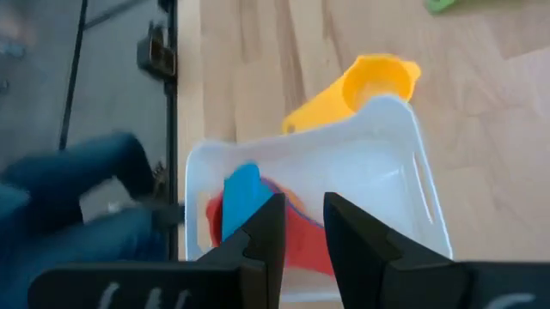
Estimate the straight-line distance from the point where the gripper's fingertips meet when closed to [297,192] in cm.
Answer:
17.9

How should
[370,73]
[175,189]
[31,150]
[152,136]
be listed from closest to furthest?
[370,73] < [175,189] < [152,136] < [31,150]

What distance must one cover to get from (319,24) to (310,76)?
0.070 metres

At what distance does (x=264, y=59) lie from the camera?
0.350 metres

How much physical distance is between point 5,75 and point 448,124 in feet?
10.048

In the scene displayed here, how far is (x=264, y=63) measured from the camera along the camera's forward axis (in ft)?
1.143

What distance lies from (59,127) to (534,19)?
7.324ft

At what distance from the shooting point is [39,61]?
2.112m

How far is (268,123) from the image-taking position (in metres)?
0.325

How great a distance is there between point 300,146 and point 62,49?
250.9 cm

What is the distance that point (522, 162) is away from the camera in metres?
0.222

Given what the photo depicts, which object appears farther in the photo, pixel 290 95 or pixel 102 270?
pixel 290 95

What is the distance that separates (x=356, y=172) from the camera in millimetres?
270

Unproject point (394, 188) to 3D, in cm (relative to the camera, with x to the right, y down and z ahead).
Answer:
(10.8, 2.9, 25.4)

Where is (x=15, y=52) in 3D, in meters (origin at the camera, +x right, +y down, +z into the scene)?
(-2.037, -0.811, 2.152)

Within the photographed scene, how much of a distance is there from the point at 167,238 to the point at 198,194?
0.389 feet

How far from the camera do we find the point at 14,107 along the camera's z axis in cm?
204.6

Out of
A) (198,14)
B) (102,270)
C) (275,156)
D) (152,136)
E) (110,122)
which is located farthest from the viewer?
(110,122)

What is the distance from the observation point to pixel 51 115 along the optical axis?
1851mm

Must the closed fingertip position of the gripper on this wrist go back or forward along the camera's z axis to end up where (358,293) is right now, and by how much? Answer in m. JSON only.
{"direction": "back", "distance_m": 0.038}

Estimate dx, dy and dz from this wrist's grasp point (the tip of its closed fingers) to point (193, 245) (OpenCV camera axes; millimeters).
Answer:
(-80, 57, 126)

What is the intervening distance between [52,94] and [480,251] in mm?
2465

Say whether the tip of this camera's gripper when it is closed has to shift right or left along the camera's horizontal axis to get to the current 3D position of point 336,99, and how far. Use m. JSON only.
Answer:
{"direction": "right", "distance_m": 0.047}

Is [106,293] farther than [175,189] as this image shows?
No

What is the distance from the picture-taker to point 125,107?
1.589m

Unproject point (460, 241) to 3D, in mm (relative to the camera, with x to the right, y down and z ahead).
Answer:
(150, 70, 225)

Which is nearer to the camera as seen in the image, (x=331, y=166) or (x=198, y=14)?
(x=331, y=166)
